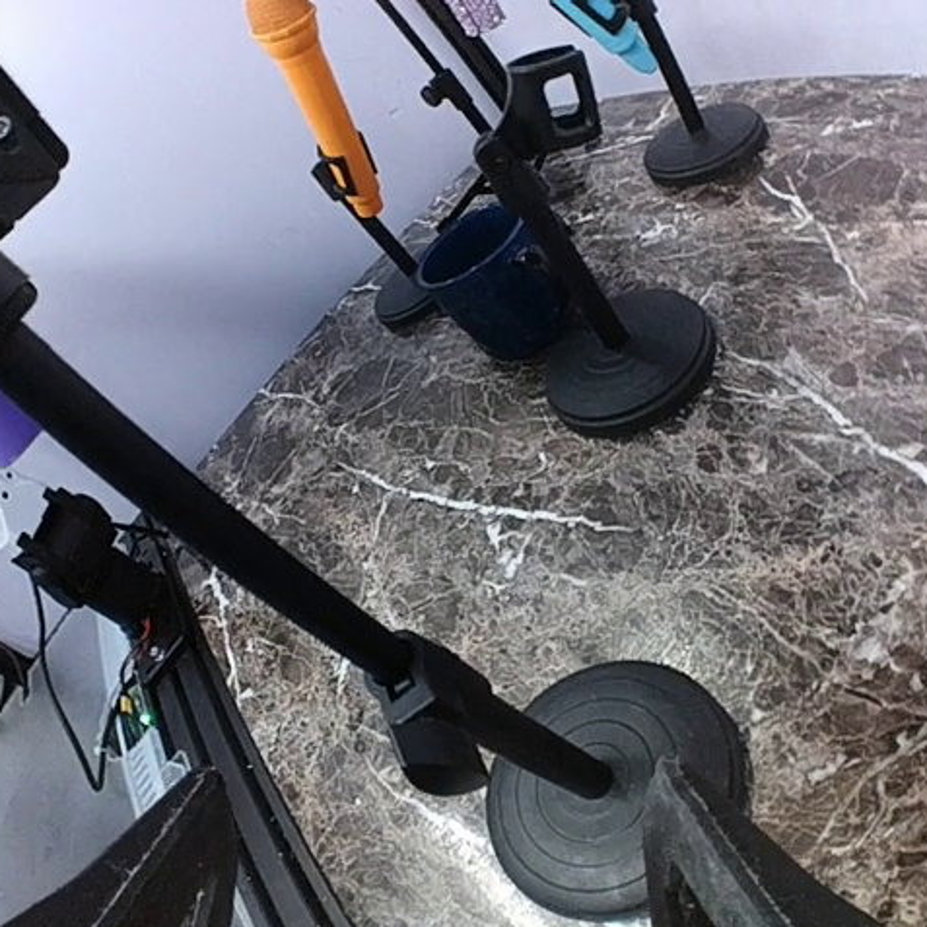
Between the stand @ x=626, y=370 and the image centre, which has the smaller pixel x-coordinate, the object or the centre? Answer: The centre.
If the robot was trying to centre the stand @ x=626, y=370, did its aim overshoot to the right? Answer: No.
